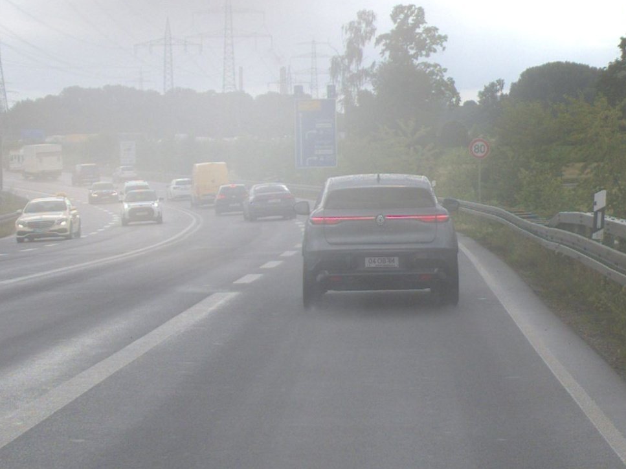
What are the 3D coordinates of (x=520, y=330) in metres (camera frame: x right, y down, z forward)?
(1.92, 0.88, 20.52)

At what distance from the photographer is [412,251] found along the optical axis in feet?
77.4

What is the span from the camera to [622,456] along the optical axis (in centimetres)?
1173

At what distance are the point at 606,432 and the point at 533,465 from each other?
4.92ft

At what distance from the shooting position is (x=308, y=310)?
2414cm

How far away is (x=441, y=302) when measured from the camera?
2353 centimetres

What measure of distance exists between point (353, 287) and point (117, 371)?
22.4 ft

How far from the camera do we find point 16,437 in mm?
12732

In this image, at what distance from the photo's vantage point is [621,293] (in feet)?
79.4

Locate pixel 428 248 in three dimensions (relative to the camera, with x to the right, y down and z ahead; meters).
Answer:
(1.24, 0.14, 23.67)

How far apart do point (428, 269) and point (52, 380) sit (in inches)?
312

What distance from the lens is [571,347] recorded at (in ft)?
61.4

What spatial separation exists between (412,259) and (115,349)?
17.4ft

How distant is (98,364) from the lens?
1772cm

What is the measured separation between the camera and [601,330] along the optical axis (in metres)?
20.8

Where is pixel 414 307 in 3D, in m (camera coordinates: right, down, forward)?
(1.11, 0.80, 24.33)
